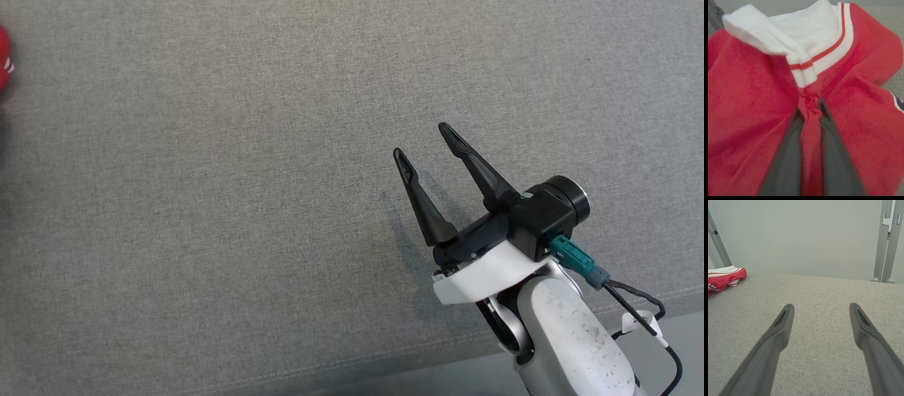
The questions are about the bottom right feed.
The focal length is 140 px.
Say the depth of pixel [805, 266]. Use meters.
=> 0.792 m
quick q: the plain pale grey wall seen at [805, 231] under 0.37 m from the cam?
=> No
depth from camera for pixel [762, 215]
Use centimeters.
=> 73.5 cm
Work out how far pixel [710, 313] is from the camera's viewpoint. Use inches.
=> 13.8 in
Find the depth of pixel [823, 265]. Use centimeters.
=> 73.6 cm
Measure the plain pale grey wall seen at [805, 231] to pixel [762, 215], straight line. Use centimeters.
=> 24.7 cm
